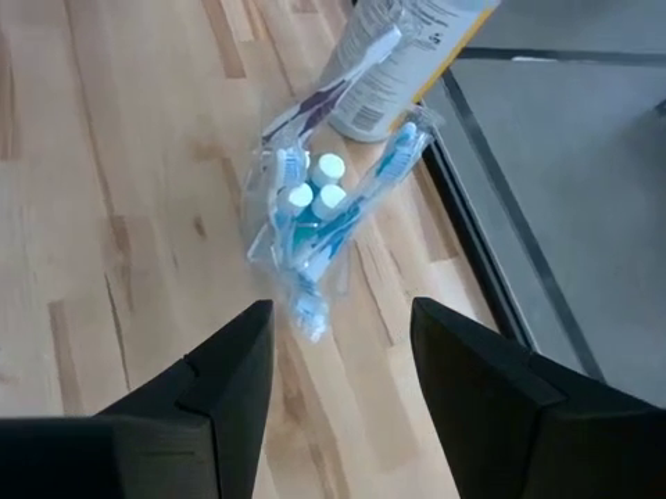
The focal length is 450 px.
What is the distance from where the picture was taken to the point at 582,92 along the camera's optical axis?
2358mm

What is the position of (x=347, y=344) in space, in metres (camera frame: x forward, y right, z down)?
(0.414, 0.013, 0.086)

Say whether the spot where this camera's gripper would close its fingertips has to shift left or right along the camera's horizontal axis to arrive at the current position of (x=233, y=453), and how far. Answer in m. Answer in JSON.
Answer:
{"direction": "left", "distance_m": 0.020}

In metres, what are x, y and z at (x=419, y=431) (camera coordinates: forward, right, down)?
(0.408, 0.077, 0.163)

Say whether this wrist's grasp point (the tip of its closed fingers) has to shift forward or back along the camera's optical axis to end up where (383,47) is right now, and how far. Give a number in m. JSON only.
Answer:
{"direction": "forward", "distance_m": 0.228}

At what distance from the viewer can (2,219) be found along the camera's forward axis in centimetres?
33.9

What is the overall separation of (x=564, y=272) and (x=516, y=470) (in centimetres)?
195.5

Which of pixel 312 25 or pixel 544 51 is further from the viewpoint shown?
pixel 544 51

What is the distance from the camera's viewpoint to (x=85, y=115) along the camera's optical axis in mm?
398

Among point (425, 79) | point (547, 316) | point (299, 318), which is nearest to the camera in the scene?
point (299, 318)

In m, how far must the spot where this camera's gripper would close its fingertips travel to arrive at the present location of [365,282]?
0.34

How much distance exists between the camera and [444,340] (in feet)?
0.31

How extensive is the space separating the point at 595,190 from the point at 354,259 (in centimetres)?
203.2

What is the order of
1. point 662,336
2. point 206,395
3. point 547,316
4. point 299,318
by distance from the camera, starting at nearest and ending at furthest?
point 206,395, point 299,318, point 547,316, point 662,336

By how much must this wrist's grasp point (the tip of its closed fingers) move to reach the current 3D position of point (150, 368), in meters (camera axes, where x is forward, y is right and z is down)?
(0.232, -0.146, 0.074)

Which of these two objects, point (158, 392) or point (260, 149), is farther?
point (260, 149)

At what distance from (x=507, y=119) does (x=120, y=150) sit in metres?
1.97

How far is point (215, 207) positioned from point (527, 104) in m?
2.11

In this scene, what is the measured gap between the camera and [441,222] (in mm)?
512

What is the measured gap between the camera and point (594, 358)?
67.48 inches

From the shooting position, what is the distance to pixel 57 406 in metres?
0.31

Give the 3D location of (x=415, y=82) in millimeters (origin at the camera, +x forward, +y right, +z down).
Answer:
(429, 77, -158)

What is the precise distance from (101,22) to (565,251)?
185.5 cm

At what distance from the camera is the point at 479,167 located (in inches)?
72.97

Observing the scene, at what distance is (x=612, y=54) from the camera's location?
8.649 ft

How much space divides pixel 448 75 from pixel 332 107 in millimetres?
1809

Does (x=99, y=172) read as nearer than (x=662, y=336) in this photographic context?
Yes
